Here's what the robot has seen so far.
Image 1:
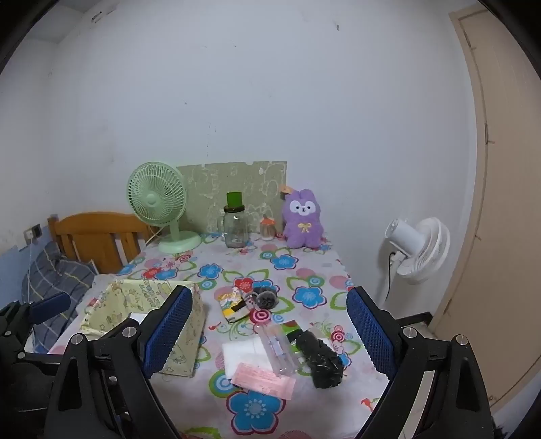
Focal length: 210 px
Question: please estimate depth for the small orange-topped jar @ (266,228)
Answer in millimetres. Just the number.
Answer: 752

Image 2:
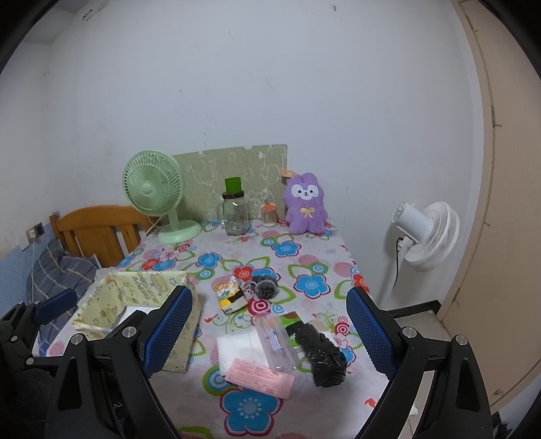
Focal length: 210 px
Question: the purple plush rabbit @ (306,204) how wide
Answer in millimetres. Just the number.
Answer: 130

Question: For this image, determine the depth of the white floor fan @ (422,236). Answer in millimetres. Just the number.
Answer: 614

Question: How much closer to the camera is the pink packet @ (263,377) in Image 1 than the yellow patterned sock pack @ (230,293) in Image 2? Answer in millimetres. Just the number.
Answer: 135

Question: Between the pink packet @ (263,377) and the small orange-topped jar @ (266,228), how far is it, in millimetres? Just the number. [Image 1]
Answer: 545

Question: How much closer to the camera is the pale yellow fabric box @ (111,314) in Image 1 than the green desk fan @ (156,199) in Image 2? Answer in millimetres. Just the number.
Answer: 256

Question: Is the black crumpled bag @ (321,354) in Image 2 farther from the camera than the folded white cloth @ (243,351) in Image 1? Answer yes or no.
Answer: no

